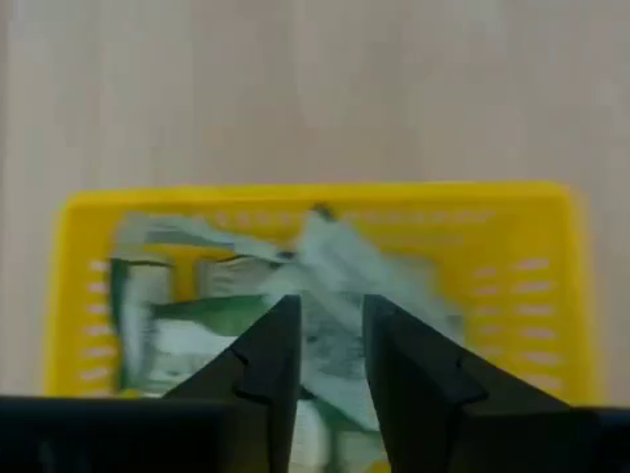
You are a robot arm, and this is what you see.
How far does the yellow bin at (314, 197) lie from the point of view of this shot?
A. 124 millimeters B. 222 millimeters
A
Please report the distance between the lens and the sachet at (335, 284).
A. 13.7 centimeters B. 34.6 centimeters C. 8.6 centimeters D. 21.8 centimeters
A
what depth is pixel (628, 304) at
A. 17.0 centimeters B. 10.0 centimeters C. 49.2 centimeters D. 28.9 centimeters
A
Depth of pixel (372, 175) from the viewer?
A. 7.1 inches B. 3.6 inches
A
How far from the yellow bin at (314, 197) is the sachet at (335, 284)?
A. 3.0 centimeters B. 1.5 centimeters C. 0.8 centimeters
A
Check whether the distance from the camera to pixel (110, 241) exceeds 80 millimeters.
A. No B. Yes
B
